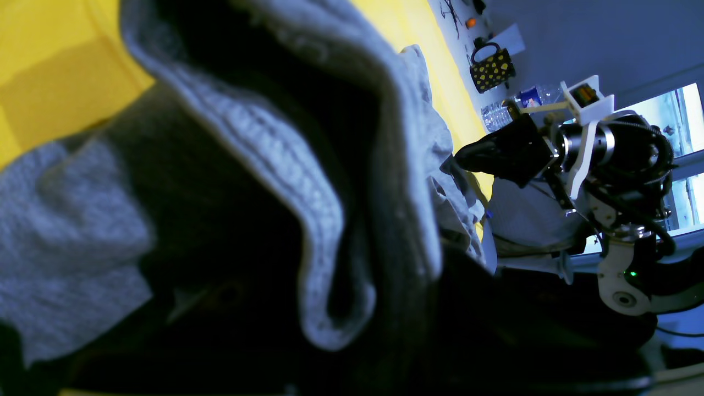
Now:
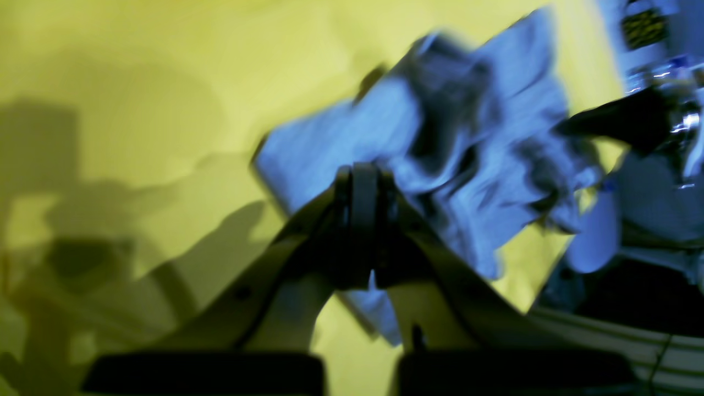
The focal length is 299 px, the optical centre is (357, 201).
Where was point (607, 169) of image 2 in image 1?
[487, 198]
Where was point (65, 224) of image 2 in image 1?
out of view
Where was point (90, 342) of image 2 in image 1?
out of view
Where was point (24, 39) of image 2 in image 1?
out of view
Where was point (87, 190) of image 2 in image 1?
out of view
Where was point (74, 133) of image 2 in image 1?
out of view
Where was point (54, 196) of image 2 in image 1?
out of view
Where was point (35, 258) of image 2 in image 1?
out of view
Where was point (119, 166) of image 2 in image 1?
out of view
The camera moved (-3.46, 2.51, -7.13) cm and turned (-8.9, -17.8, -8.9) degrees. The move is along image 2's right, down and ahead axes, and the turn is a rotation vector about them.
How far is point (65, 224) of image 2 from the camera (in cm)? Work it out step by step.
Match in image 1: out of view, so can't triangulate
Depth ≈ 12.5 cm
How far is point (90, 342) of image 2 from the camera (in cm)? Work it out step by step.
Match in image 1: out of view, so can't triangulate
Depth ≈ 12.9 cm
